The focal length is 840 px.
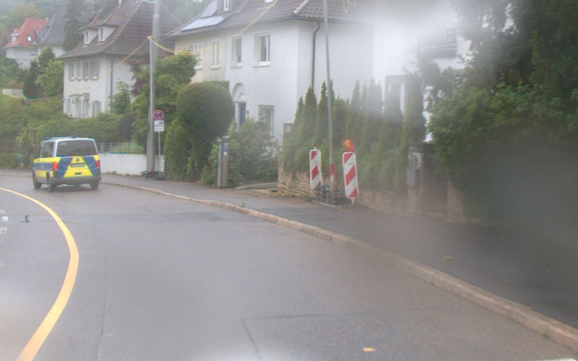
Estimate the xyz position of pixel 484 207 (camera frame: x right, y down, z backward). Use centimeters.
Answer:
(346, 46, -1481)

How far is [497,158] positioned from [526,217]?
3.56ft

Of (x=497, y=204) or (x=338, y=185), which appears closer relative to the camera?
(x=497, y=204)

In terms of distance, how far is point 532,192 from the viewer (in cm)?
1417

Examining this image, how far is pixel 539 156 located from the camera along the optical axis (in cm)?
1398

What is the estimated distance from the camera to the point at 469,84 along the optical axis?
18.1m

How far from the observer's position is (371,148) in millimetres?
19779

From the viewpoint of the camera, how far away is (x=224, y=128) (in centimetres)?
3252

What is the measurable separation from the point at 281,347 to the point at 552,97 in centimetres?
828

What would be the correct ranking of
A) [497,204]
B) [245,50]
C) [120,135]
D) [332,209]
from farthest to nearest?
1. [120,135]
2. [245,50]
3. [332,209]
4. [497,204]

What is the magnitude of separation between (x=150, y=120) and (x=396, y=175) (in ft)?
74.9

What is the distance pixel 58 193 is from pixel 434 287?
24.6m

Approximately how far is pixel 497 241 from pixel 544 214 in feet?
3.13

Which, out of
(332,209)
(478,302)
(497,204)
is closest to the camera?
(478,302)

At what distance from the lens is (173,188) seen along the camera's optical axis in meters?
35.1

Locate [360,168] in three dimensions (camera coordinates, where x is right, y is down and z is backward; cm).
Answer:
(167, -27, -1980)

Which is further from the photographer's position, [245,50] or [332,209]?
[245,50]

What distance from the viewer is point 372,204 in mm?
19327

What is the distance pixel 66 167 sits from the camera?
31567mm

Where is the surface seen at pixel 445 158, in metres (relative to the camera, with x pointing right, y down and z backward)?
(2.86, -0.38, -15.35)

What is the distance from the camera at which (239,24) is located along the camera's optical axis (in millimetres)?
38745

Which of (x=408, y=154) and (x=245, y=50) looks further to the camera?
(x=245, y=50)

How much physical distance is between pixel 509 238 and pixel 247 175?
60.1 ft
